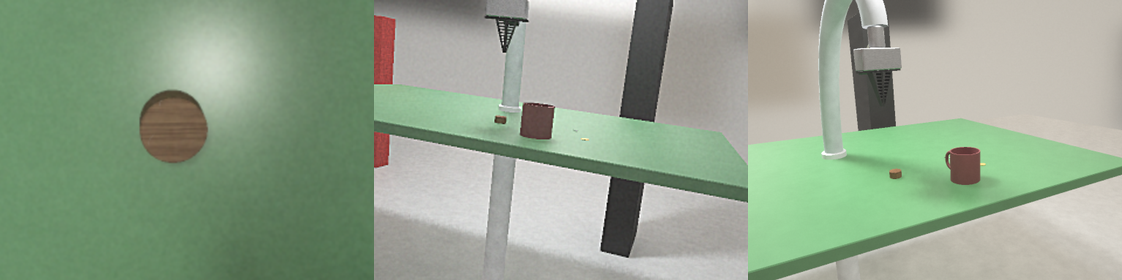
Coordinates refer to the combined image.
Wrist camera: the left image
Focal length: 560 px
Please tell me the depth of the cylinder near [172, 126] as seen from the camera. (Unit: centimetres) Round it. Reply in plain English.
30 centimetres, roughly.

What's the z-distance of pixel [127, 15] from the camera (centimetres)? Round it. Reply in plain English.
About 30 centimetres from the camera.

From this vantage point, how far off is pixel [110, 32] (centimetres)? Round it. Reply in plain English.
Roughly 30 centimetres.

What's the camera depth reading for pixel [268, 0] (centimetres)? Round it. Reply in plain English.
The camera is 30 centimetres from pixel [268, 0].

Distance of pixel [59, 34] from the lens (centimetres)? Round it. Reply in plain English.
About 30 centimetres from the camera.

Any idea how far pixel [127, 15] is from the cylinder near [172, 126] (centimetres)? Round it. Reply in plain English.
I'd say 6 centimetres.

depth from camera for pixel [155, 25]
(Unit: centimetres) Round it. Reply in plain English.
I'd say 30 centimetres.

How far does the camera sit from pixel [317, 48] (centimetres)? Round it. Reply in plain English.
Close to 31 centimetres.

